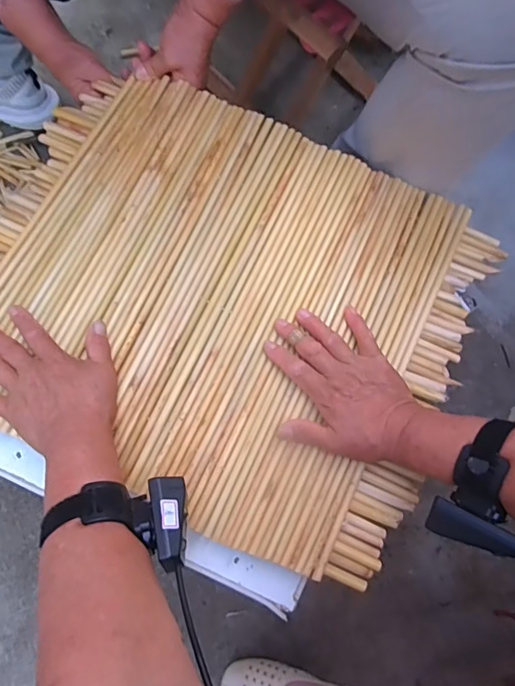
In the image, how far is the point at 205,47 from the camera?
55.4 cm

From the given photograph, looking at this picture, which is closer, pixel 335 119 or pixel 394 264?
pixel 394 264

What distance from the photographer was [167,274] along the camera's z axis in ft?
1.627

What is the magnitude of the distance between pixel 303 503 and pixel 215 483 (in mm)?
85

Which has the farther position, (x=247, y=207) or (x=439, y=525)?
(x=247, y=207)

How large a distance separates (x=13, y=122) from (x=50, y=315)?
0.575m

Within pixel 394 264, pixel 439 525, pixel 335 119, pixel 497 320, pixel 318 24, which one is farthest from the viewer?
pixel 335 119

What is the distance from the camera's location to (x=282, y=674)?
1.808ft

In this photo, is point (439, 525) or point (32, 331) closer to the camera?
point (439, 525)

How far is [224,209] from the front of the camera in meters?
0.521

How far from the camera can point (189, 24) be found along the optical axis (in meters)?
0.540

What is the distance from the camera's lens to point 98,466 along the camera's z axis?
36.7cm

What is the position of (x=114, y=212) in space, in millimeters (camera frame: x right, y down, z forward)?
(-155, -139, 519)

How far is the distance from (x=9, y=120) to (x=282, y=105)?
48.9cm

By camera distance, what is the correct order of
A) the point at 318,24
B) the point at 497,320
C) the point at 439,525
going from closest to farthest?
the point at 439,525 → the point at 318,24 → the point at 497,320

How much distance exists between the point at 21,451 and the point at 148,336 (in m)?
0.169

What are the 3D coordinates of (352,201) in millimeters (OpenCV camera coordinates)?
(107, -156, 528)

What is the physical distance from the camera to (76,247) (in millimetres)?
510

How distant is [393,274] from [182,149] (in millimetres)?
276

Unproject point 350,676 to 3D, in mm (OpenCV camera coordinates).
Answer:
(126, 453, 584)

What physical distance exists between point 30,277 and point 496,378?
674 mm

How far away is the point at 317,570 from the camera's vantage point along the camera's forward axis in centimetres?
40.4

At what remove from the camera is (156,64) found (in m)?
0.572
